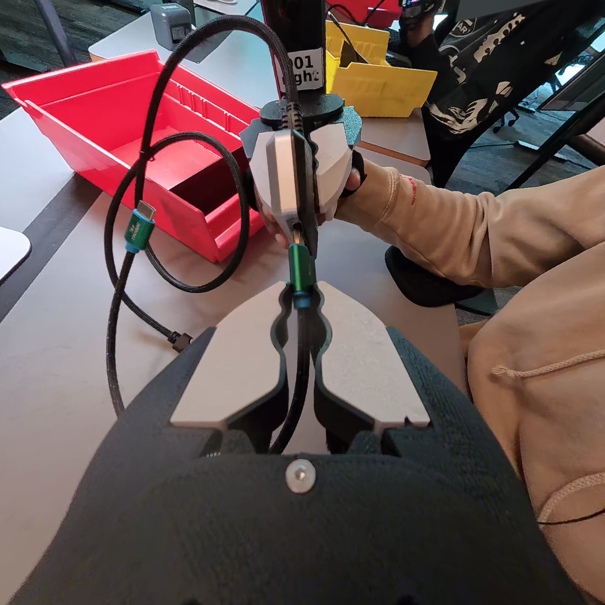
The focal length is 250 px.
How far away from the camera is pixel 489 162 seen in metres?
2.272

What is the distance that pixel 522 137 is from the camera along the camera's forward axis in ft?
8.807

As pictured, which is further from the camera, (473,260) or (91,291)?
(473,260)

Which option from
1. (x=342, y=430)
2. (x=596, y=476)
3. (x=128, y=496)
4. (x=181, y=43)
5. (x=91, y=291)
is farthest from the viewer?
(x=91, y=291)

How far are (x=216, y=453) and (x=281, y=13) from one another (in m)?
0.269

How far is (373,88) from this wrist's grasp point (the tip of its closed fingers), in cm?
64.2

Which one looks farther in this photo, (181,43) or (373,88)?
(373,88)

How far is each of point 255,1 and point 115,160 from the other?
1.039 meters

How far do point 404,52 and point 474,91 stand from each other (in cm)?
23.9

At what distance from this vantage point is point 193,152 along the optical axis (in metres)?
0.449

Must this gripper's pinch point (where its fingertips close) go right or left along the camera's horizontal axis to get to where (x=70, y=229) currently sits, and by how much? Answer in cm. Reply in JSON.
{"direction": "left", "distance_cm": 30.4}

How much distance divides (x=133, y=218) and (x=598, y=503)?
1.538 feet

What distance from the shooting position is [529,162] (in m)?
2.445

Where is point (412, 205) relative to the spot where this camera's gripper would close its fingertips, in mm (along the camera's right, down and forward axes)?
(140, -115, 179)

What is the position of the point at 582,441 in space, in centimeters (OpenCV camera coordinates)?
(25.8, 12.8, 23.4)

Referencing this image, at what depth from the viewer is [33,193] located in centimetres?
34.7

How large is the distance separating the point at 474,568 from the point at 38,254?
0.451 metres

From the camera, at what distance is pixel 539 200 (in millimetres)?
316

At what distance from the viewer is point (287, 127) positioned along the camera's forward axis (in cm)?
14.2

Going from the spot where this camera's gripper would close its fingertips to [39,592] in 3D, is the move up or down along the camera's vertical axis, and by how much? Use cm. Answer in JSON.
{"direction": "down", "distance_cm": 5.4}

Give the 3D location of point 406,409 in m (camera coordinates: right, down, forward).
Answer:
(0.027, 0.028, 0.067)

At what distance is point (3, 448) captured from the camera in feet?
0.727

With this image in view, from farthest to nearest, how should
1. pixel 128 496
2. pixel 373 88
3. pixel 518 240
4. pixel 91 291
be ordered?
pixel 373 88 > pixel 518 240 > pixel 91 291 > pixel 128 496

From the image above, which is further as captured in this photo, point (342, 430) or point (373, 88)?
point (373, 88)

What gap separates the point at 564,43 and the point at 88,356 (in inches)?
48.55

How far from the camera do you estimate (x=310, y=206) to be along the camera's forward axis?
0.451 feet

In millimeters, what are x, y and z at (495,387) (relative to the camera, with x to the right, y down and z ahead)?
(240, 105, 315)
